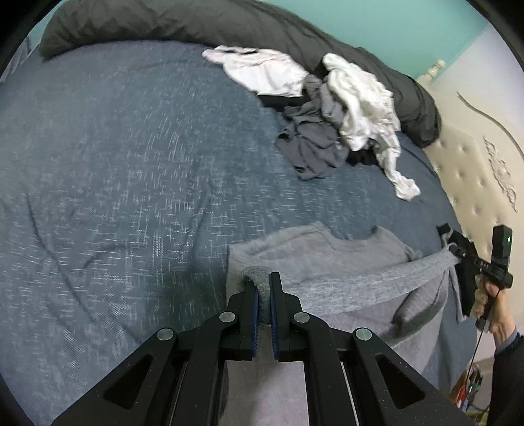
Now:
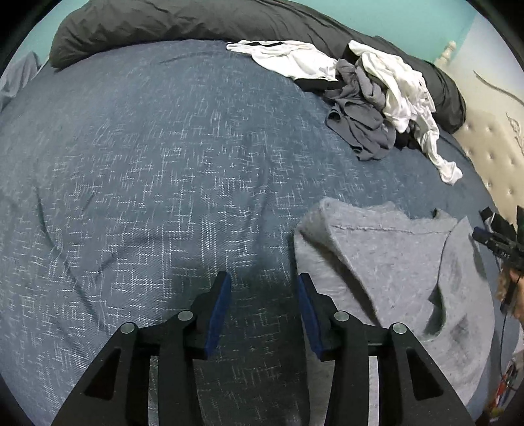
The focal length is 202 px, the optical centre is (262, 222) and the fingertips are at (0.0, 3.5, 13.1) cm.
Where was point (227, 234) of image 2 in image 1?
[171, 245]
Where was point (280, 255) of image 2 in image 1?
[208, 263]
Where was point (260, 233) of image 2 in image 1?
[195, 246]
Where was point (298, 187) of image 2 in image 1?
[232, 208]
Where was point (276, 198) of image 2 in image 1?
[211, 218]
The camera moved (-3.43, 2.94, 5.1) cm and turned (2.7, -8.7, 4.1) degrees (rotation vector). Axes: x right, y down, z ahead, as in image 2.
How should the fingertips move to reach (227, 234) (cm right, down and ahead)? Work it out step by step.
In image 1: (171, 245)
Lens distortion: too large to triangulate
Depth ≈ 14.5 cm
Right of the camera = (x - centre x) · depth / focal length = (227 - 262) · 14.5 / 202 = -2.5 cm
Down from the camera = (y - centre y) · depth / focal length = (234 - 222) · 14.5 / 202 = 0.9 cm
Offset = (right, down, depth) - fingertips = (-2.5, 0.9, 14.5) - (0.0, 3.5, 13.1) = (-2.5, -2.6, 1.4) cm
Between the fingers? no
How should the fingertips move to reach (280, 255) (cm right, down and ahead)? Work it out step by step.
In image 1: (208, 263)
Lens distortion: too large to triangulate
Depth ≈ 14.9 cm
Right of the camera = (x - centre x) · depth / focal length = (280 - 262) · 14.9 / 202 = 1.3 cm
Down from the camera = (y - centre y) · depth / focal length = (255 - 222) · 14.9 / 202 = 2.4 cm
Offset = (right, down, depth) - fingertips = (1.3, 2.4, 14.9) - (0.0, 3.5, 13.1) = (1.3, -1.1, 1.8) cm
Between the fingers? no
